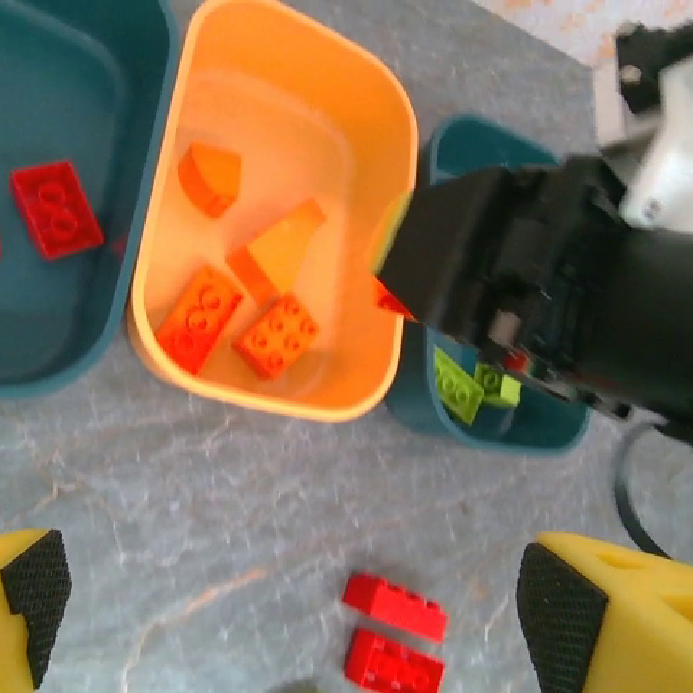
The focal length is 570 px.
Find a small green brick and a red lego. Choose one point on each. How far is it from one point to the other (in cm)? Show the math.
Small green brick: at (503, 390), depth ~ 43.1 cm
Red lego: at (51, 198), depth ~ 30.7 cm
Difference in the image plane ~ 31.4 cm
Depth difference = 43.1 - 30.7 = 12.4 cm
Total distance = sqrt(difference in the image plane**2 + depth difference**2) = sqrt(31.4**2 + 12.4**2) = 33.8 cm
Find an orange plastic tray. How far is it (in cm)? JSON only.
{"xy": [275, 90], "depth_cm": 40.2}
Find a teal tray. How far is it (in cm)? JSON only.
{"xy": [545, 425], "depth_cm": 44.0}
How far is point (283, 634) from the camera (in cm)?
35.3
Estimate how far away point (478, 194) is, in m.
0.196
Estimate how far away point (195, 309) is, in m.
0.343
